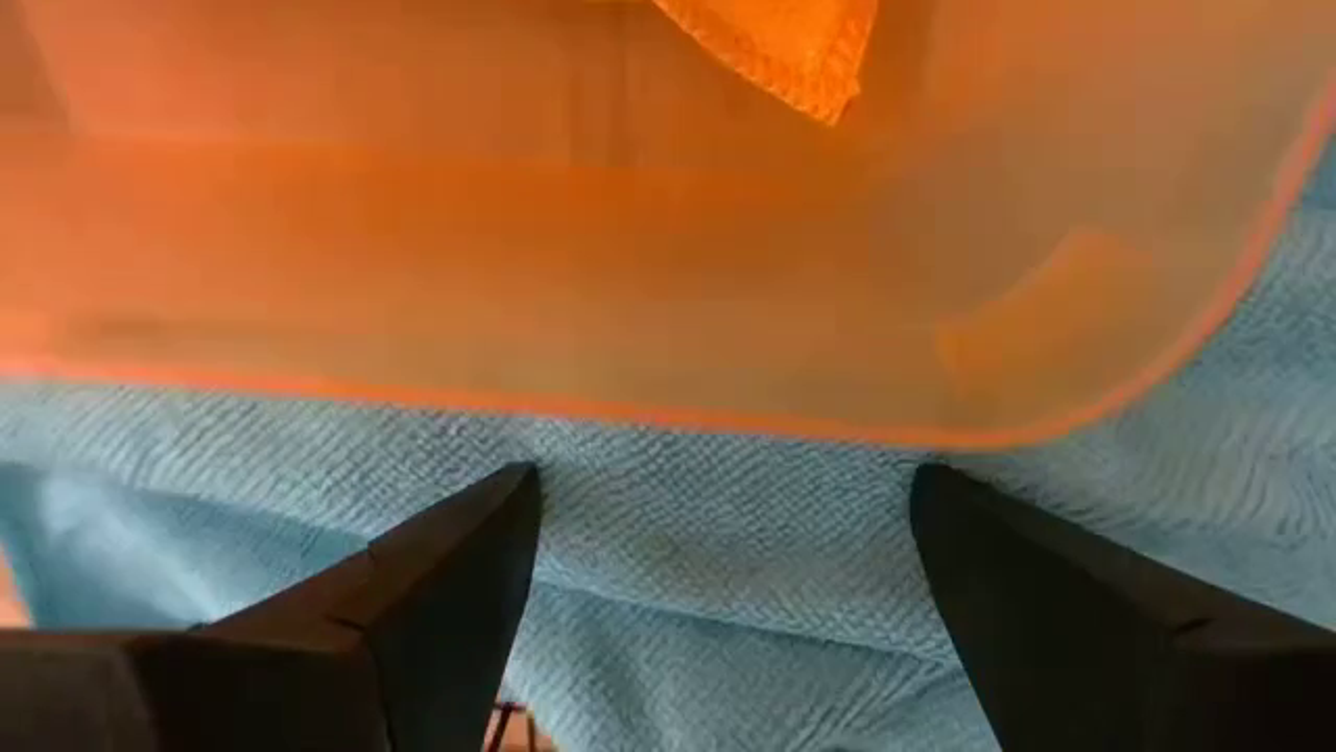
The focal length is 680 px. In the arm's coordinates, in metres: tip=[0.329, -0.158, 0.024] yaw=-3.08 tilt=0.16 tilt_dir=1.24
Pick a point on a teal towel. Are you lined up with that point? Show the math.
Teal towel: pixel (710, 523)
Where the gripper would land: (735, 500)
Gap right in the image: about -0.003 m
Gap up in the image: about -0.004 m
Image right, in the arm's axes = (cos(yaw), sin(yaw)) = (cos(-3.08), sin(-3.08)) = (-0.998, -0.062)
Image up, in the arm's axes = (-sin(yaw), cos(yaw)) = (0.062, -0.998)
Move = gap right * image right + gap up * image up = -0.003 * (-0.998, -0.062) + (-0.004) * (0.062, -0.998) = (0.003, 0.004) m
Target = tip + move = (0.329, -0.158) + (0.003, 0.004) = (0.332, -0.154) m
Length of the move = sqrt(0.003^2 + 0.004^2) = 0.005 m
Lined up (within 0.02 m)? 0.005 < 0.02, so yes
